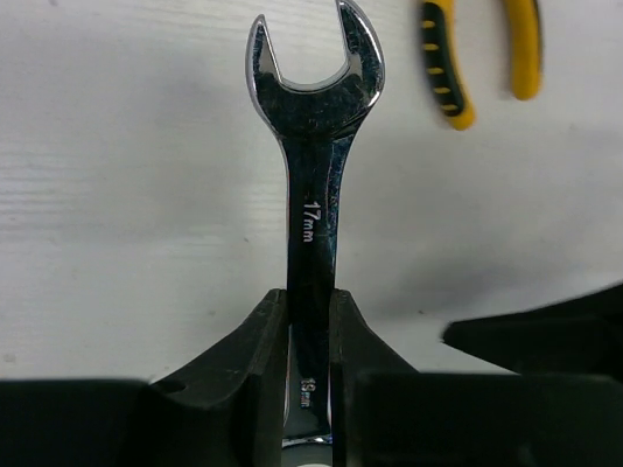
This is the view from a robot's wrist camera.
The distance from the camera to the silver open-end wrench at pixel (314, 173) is 12.1 cm.
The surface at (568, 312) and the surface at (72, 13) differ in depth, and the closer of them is the surface at (72, 13).
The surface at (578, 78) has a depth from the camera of 24.2 cm.
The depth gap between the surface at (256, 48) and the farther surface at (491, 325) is 10.0 cm.
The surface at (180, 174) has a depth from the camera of 19.1 cm.
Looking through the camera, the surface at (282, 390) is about 12.1 cm away.
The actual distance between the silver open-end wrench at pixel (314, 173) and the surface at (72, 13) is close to 10.9 cm.
